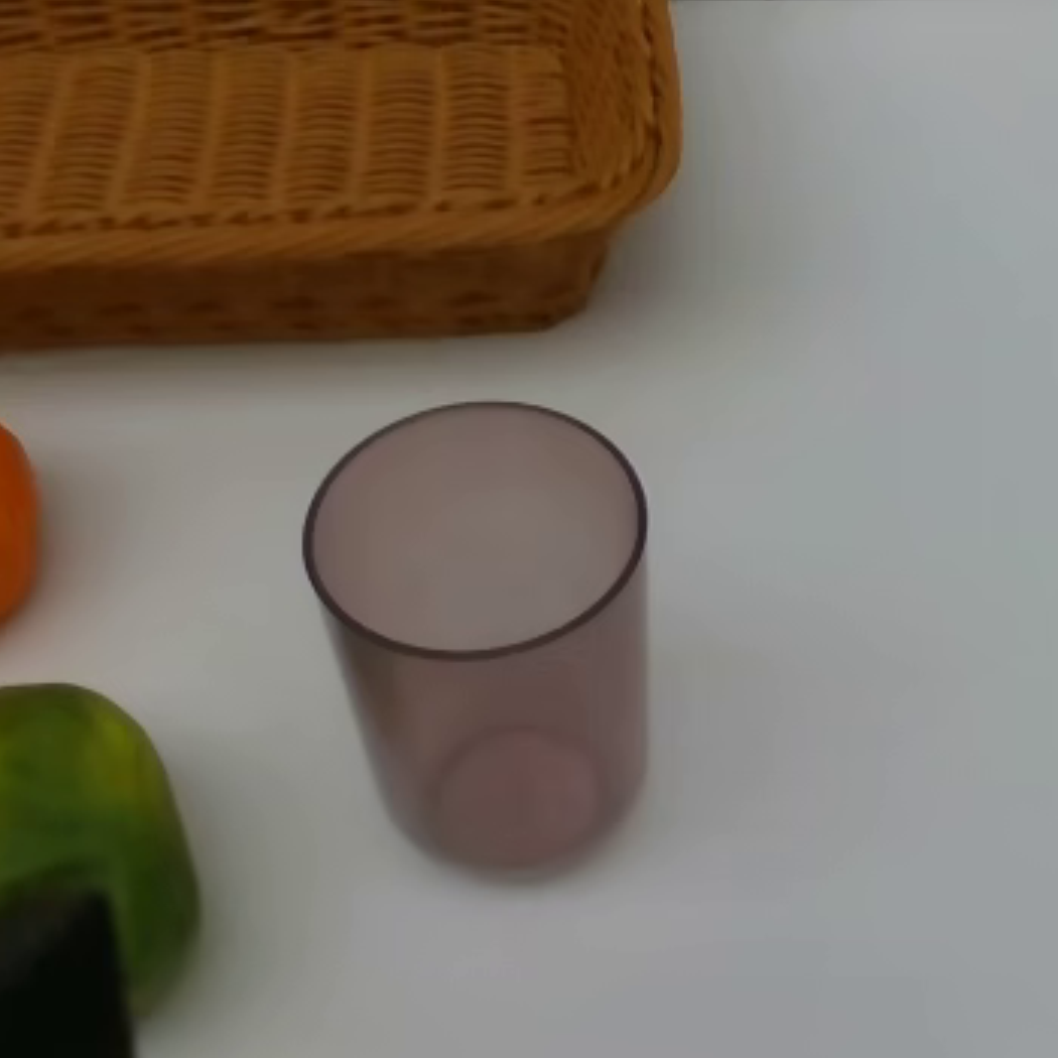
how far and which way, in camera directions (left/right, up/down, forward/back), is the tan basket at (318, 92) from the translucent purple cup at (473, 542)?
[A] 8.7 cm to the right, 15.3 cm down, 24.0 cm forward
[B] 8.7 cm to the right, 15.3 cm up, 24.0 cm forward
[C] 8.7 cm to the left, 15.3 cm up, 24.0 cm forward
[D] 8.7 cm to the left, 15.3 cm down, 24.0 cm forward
C
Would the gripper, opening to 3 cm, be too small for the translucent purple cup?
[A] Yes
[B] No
A
